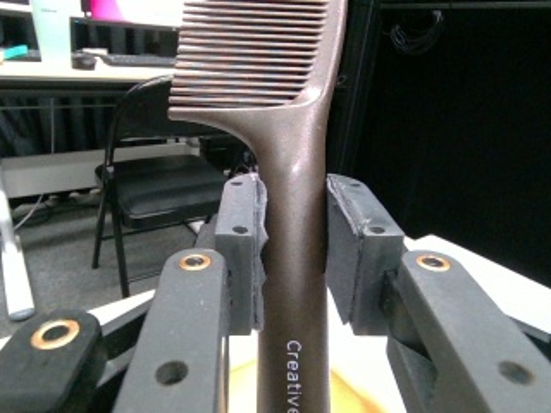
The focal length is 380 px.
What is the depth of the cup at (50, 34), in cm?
89.1
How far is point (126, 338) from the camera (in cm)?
7.1
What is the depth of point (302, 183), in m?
0.102
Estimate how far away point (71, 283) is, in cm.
136.4
